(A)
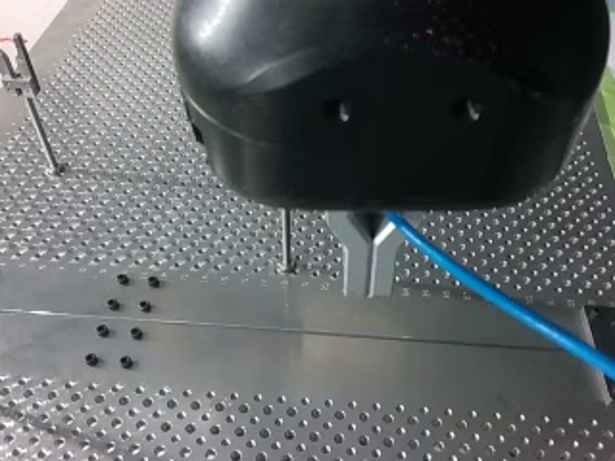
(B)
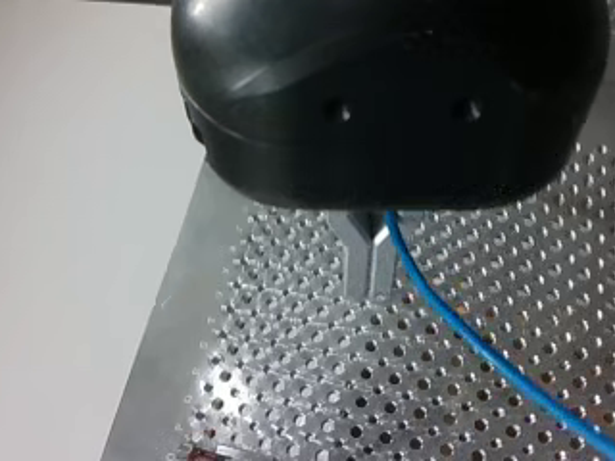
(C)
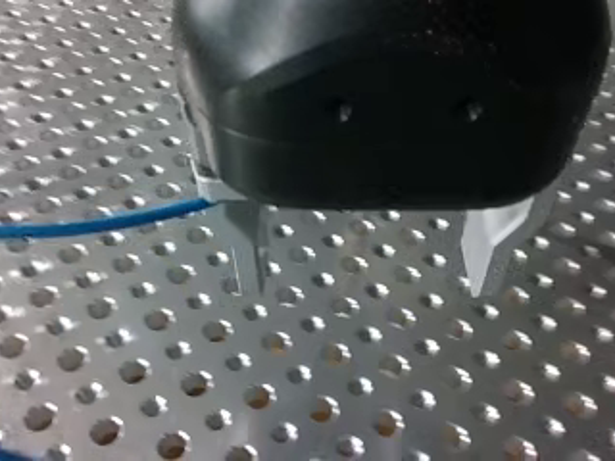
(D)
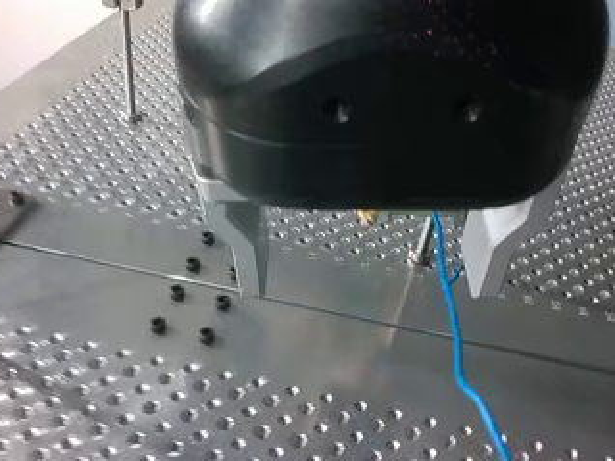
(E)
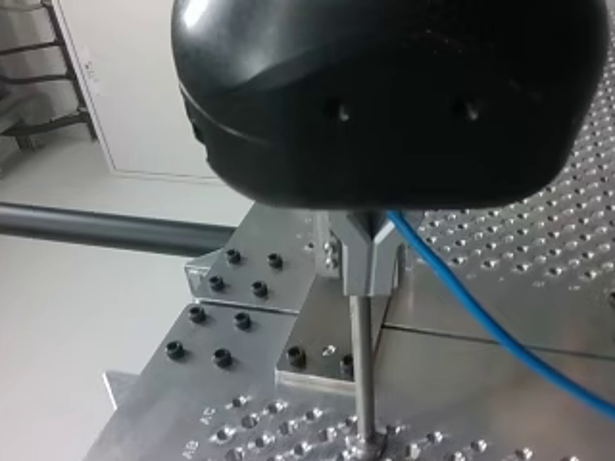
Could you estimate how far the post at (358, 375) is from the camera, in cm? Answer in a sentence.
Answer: Its depth is about 24.4 centimeters.
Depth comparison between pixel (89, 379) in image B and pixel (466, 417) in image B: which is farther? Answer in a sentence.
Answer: Pixel (89, 379) in image B is further away.
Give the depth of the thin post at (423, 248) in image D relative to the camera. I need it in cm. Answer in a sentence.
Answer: It's 43.6 centimeters away.
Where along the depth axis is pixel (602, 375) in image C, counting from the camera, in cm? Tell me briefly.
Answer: 19.2 centimeters.
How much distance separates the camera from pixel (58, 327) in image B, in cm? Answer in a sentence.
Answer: Its depth is about 47.0 centimeters.
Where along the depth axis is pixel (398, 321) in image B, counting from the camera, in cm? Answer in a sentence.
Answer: It's roughly 42.1 centimeters from the lens.
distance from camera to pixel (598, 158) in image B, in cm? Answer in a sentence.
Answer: Pixel (598, 158) in image B sits about 45.6 centimeters away.
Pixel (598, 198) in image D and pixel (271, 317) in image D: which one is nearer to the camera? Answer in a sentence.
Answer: Pixel (271, 317) in image D is in front.
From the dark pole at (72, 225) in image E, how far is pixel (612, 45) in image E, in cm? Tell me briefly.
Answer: Best guess: 62.4 centimeters.
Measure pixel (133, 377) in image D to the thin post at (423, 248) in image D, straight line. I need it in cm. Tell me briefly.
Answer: Close to 22.5 centimeters.
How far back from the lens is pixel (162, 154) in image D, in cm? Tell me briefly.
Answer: Looks like 51.8 centimeters.
